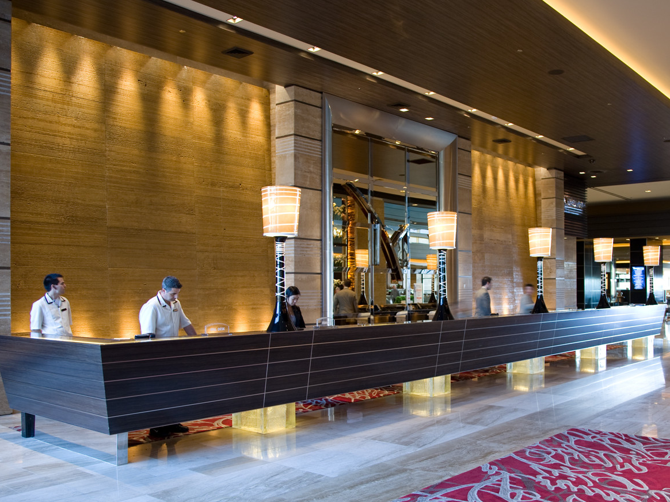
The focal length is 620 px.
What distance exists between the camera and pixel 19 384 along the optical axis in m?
4.99

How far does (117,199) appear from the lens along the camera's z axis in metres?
8.12

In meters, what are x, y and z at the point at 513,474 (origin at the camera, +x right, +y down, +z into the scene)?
(1.23, 1.54, 4.23)

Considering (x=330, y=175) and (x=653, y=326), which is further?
(x=653, y=326)

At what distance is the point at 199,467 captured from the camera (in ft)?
14.8

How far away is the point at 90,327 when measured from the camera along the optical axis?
779 cm

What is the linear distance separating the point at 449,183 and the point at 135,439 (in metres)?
8.30

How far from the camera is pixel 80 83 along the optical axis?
7.84m

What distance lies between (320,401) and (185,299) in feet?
8.90

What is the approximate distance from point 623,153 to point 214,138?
29.8ft

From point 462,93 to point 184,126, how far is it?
13.9 feet

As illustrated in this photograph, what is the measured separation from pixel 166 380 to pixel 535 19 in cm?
545

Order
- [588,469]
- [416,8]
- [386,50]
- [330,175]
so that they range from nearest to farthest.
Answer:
[588,469]
[416,8]
[386,50]
[330,175]

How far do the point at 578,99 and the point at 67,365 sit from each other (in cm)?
836

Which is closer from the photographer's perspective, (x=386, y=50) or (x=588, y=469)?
(x=588, y=469)

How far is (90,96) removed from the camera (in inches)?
312

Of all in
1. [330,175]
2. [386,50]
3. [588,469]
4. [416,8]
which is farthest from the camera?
[330,175]

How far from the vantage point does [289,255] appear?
903cm

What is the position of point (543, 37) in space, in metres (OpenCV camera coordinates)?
(2.48, -2.54, 7.27)

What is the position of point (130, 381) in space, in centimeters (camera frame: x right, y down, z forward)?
(-140, 90, 427)

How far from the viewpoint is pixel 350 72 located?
8.63 metres

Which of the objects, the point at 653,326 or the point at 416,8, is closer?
the point at 416,8

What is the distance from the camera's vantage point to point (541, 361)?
9.70 m
